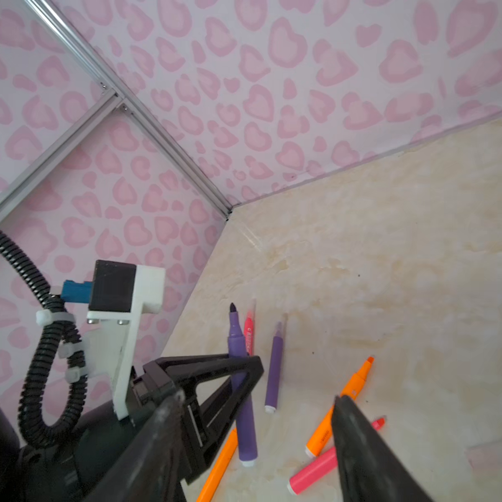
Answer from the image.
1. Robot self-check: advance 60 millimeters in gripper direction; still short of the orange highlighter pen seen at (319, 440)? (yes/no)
yes
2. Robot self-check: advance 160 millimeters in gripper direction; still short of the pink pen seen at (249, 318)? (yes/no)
yes
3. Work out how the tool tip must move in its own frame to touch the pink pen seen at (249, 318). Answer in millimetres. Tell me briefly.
Go 4 millimeters left, 233 millimeters down and 333 millimeters forward.
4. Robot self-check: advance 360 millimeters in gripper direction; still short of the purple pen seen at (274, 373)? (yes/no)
no
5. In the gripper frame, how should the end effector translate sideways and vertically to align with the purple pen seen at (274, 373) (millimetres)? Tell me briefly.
Move 32 millimeters right and 233 millimeters down.
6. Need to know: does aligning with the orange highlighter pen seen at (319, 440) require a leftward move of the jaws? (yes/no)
no
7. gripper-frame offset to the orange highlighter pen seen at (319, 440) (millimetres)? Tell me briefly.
Go 74 millimeters right, 222 millimeters down and 125 millimeters forward.
